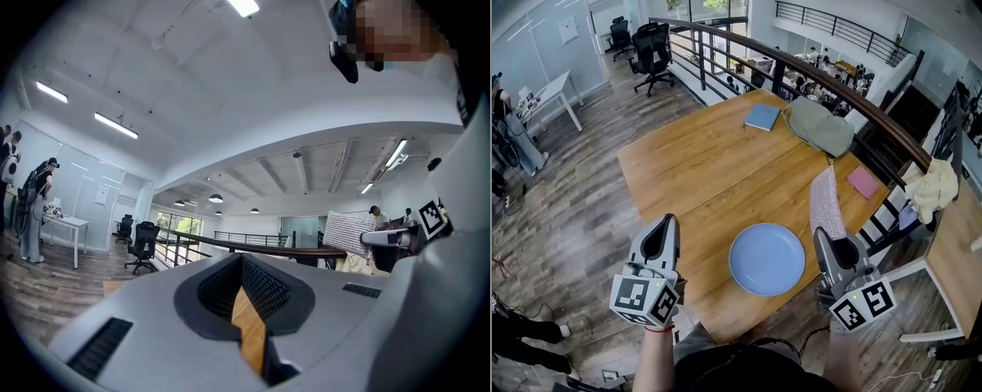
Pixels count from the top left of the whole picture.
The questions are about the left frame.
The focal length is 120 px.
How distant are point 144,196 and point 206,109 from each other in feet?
10.48

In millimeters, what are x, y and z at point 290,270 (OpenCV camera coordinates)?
(33, 51, 66)

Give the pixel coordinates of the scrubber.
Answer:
[349, 232]

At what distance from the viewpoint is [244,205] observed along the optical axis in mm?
6518

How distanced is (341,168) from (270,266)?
4813 millimetres

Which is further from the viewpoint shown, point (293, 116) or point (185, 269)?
point (293, 116)

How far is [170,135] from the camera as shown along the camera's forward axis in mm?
2929

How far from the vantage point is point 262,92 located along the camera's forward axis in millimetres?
1754

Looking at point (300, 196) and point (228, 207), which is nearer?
point (300, 196)

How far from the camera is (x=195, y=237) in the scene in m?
1.64

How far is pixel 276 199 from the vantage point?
5962mm

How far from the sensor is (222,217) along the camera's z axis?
6.47 meters

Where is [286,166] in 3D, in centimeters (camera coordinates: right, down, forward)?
(168.6, -111.4, 414.1)

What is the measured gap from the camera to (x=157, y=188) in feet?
10.29

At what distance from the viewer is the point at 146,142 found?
110.75 inches

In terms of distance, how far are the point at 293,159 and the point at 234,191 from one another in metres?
3.44

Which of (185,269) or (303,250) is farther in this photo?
(303,250)

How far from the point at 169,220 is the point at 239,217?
3.67 m
